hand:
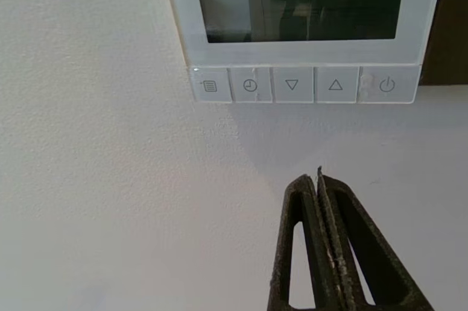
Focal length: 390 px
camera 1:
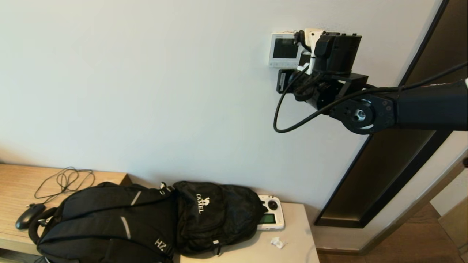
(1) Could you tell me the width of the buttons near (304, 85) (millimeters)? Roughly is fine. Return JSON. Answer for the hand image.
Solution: {"value_mm": 15}
